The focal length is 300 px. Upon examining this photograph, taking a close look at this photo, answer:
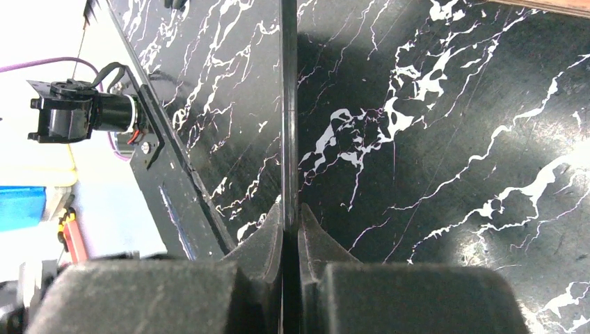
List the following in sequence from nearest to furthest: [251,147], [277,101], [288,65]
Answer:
[288,65] → [277,101] → [251,147]

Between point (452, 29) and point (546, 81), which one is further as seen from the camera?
point (452, 29)

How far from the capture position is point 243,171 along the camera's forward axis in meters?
0.356

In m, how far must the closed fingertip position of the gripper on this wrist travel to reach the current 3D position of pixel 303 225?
0.043

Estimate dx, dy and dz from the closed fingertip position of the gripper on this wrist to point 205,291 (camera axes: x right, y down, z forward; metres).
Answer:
(-0.002, -0.005, -0.117)

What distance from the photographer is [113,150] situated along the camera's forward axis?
0.590m

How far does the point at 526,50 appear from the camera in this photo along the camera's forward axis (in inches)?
7.37

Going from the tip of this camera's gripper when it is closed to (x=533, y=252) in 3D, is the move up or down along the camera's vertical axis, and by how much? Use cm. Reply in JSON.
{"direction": "down", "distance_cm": 3.5}

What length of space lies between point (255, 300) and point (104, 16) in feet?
2.417

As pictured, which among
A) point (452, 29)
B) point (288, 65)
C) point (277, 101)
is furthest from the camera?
point (277, 101)

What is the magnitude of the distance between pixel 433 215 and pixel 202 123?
30.5 centimetres

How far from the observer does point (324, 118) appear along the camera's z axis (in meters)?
0.282

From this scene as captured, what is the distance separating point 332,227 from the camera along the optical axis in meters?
0.282

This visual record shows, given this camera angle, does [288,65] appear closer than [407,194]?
Yes

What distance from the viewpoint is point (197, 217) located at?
0.420 metres

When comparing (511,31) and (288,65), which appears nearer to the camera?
(288,65)

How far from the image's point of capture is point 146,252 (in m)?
0.518

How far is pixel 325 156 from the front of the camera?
284mm

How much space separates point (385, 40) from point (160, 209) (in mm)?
411

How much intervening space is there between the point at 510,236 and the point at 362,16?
0.202 meters

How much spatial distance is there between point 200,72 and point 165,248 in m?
0.277

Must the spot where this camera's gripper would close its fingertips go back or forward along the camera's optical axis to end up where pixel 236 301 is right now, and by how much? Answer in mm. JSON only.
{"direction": "back", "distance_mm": 111}

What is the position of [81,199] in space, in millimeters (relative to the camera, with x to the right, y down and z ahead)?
(-518, 71, 724)

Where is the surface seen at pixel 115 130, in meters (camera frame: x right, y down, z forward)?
(-0.294, -0.065, 0.490)

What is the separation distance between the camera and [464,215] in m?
0.213

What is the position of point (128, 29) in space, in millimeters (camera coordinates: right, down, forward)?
(-297, -250, 531)

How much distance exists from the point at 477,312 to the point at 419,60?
0.763 ft
